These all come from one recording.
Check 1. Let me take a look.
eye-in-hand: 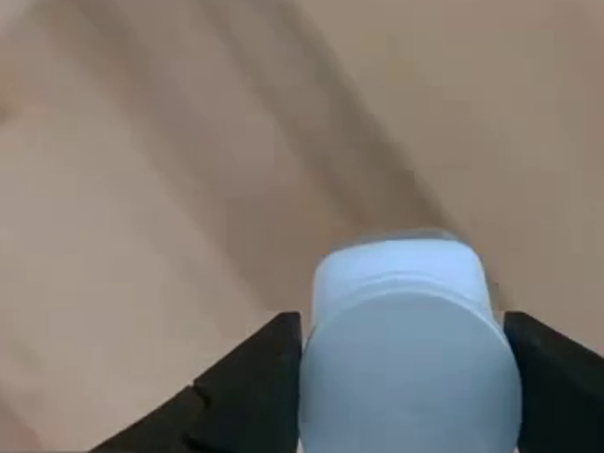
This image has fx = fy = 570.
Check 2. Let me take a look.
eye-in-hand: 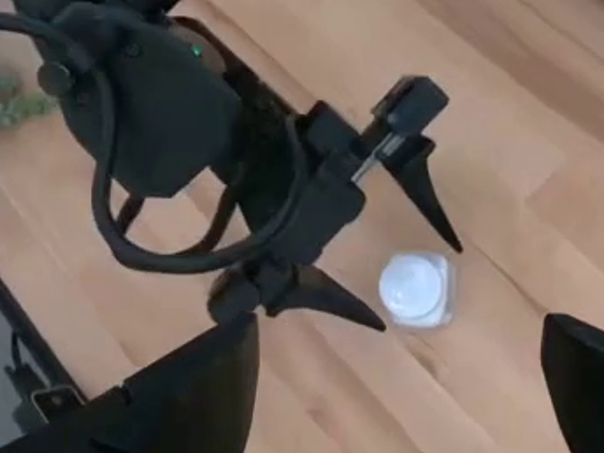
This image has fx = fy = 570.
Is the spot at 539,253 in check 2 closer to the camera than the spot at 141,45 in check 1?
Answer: No.
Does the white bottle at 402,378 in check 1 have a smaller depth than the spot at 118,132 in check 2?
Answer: Yes.
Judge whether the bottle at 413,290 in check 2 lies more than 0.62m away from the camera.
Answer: No.
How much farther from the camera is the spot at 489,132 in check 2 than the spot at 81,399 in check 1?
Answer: 0.182m.
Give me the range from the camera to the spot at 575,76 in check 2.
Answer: ~0.407m.
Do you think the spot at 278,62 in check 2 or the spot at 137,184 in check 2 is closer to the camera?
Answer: The spot at 137,184 in check 2.
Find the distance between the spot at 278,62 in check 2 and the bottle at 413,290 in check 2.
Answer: ~0.255m.
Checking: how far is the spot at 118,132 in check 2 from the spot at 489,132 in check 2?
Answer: ~0.290m.
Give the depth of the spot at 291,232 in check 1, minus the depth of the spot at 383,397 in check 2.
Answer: -0.201m.
